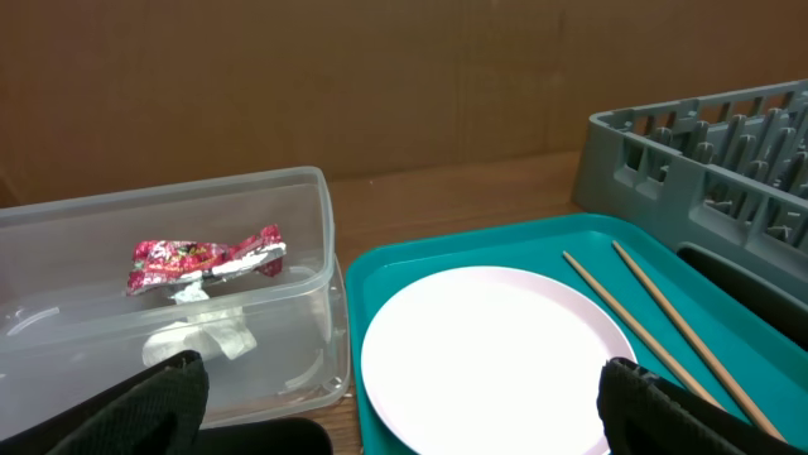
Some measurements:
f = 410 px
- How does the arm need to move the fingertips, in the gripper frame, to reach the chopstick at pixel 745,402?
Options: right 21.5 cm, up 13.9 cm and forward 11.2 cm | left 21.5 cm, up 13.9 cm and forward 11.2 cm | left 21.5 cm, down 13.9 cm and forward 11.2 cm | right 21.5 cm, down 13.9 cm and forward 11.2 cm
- right 21.5 cm, down 13.9 cm and forward 11.2 cm
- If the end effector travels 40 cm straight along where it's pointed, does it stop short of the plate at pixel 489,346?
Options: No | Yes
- No
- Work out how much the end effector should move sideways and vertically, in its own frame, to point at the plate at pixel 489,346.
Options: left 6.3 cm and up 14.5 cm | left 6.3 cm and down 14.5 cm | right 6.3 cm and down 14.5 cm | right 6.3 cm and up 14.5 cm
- right 6.3 cm and down 14.5 cm
